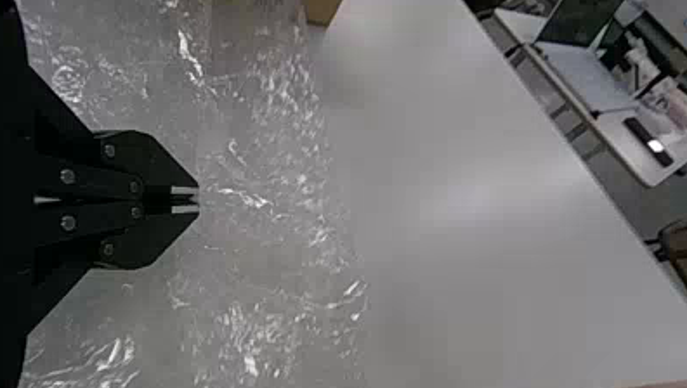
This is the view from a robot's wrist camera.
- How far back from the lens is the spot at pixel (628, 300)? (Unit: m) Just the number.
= 0.354
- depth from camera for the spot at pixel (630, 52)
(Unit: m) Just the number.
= 1.076
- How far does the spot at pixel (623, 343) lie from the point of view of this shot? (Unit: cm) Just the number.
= 31.8
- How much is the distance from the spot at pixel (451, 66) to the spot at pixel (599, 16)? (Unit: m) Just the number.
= 0.926
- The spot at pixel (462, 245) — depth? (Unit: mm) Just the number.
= 299
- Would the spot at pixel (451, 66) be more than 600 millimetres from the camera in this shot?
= No.
